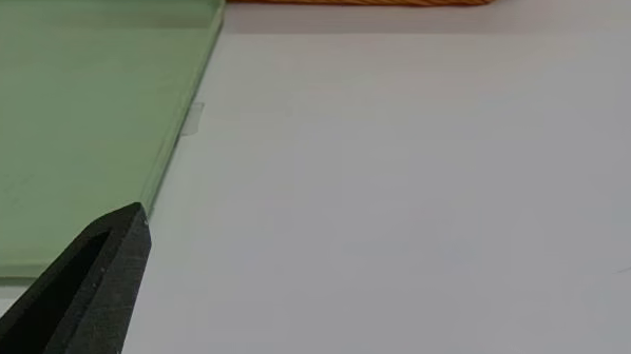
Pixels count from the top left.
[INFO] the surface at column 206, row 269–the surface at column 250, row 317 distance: 3.2 cm.
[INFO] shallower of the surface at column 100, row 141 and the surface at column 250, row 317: The surface at column 250, row 317.
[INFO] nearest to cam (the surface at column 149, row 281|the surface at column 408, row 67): The surface at column 149, row 281.
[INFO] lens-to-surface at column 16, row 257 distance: 27.4 cm.
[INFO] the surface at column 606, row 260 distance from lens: 26.5 cm.
